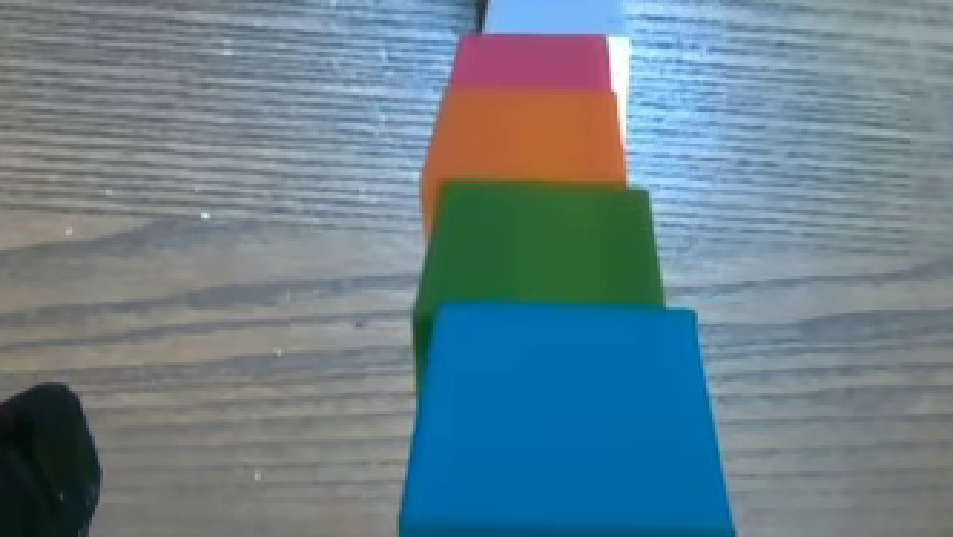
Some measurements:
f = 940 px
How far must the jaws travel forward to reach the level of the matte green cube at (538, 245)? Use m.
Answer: ~0.018 m
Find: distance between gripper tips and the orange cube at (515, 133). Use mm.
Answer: ~43 mm
